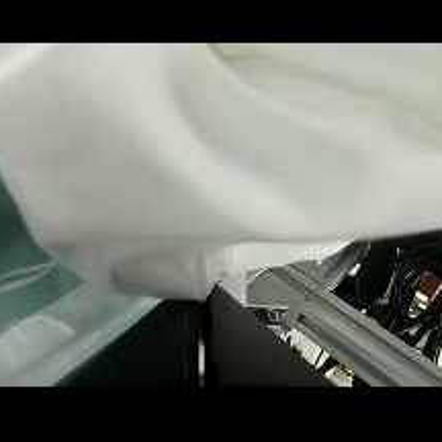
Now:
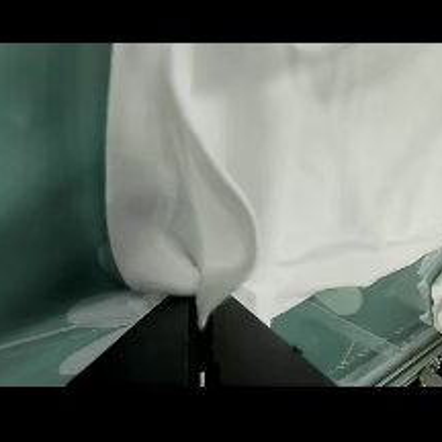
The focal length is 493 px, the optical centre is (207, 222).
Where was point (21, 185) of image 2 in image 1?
out of view
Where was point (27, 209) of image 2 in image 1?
out of view
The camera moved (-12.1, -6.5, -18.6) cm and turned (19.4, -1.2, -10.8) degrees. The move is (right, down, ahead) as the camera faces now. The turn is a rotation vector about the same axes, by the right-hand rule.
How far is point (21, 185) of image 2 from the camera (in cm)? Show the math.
Same point in image 1: out of view, so can't triangulate
Estimated depth ≈ 11.2 cm
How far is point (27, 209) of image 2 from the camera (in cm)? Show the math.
Same point in image 1: out of view, so can't triangulate
Estimated depth ≈ 11.6 cm
